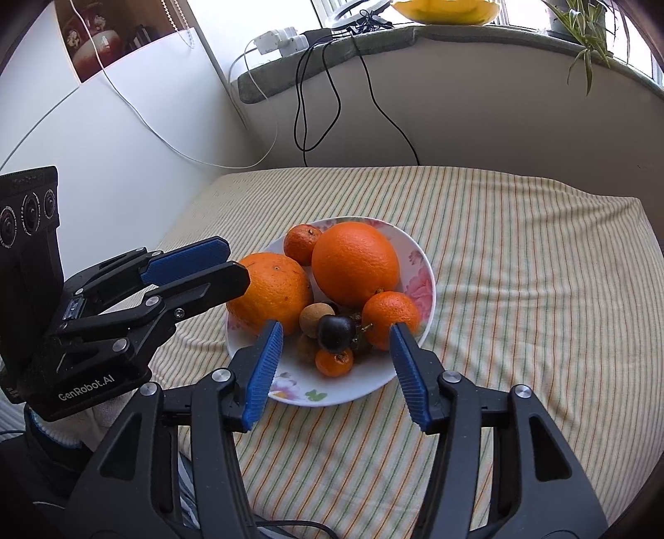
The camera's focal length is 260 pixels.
[INFO] the spot at pixel (306, 480) depth from viewpoint: 0.131m
[INFO] the small kumquat at pixel (334, 360) distance to camera: 0.153m
[INFO] camera depth of the dark round fruit at pixel (335, 332): 0.146m
[INFO] nearest to cam (the spot at pixel (319, 71)|the flowered plate at pixel (332, 394)): the flowered plate at pixel (332, 394)
[INFO] the spot at pixel (228, 345) depth (from camera): 0.188m
[INFO] depth at the spot at pixel (272, 360): 0.098m
[INFO] distance the spot at pixel (292, 298) to the small kumquat at pixel (334, 360): 0.055m
[INFO] closest between the spot at pixel (247, 373) and the spot at pixel (292, 298): the spot at pixel (247, 373)
